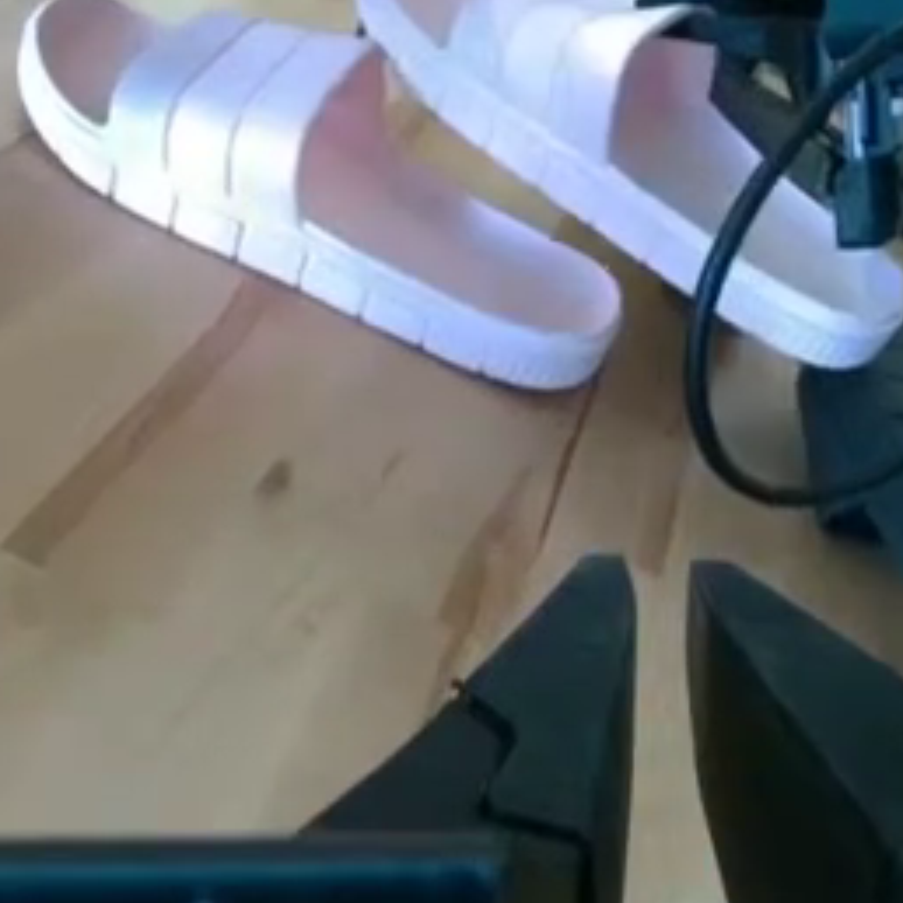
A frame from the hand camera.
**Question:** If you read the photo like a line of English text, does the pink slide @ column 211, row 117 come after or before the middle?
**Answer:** before

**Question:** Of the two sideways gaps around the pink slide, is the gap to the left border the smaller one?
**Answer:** yes

